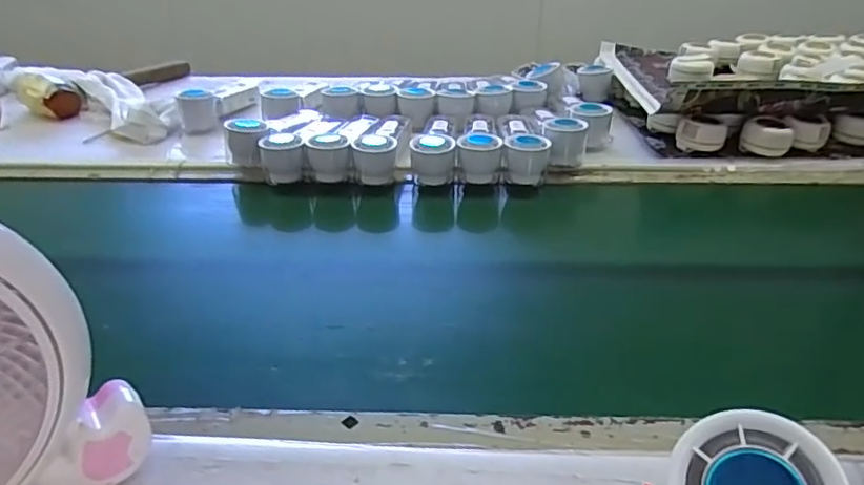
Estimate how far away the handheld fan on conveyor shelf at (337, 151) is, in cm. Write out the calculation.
Endpoints: (305, 151), (377, 121)
Real size: about 10.7 cm
Size in pixels = sqrt((377 - 305)^2 + (151 - 121)^2) = 78 px
Focal length: about 620 px
Distance = focal length * real size / size in pixels = 620 * 10.7 / 78 = 85.1 cm
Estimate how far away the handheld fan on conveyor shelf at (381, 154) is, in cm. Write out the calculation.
Endpoints: (386, 118), (386, 185)
Real size: about 9.2 cm
Size in pixels = 185 - 118 = 67 px
Distance = focal length * real size / size in pixels = 620 * 9.2 / 67 = 85.1 cm
